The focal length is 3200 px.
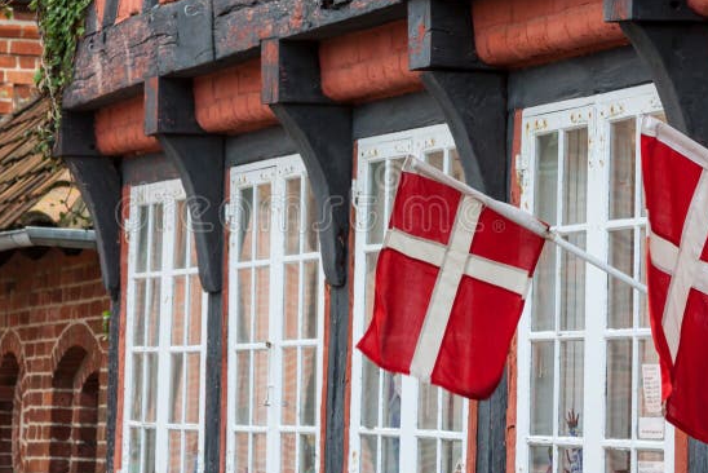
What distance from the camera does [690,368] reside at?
873 cm

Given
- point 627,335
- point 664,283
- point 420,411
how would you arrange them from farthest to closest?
1. point 420,411
2. point 627,335
3. point 664,283

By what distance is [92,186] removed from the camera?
1747 cm

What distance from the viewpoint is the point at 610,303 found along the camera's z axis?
1100cm

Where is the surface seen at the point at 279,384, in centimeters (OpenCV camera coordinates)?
(-34, 68, 1478)

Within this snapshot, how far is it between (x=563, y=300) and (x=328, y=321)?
2627 millimetres

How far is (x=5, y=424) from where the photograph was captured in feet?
73.8

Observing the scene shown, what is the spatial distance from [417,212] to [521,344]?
1.49 meters

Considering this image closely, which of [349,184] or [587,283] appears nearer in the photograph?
[587,283]

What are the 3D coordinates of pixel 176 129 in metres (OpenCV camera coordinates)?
(-0.86, -0.52, 15.48)

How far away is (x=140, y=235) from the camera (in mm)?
17248

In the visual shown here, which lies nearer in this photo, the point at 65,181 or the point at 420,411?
the point at 420,411

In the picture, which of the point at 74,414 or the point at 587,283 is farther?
the point at 74,414

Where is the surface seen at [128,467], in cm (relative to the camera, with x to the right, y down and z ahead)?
(-120, 123, 1708)

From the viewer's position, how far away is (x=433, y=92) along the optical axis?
12.1 meters

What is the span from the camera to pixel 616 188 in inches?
434

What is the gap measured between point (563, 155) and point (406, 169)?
3.74ft

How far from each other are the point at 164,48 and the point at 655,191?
6901mm

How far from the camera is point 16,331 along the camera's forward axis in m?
21.7

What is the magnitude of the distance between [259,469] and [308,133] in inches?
77.2

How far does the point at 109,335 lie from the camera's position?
59.4 feet

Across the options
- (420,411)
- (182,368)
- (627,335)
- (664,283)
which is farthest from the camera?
(182,368)

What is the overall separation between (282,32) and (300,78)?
0.21 m
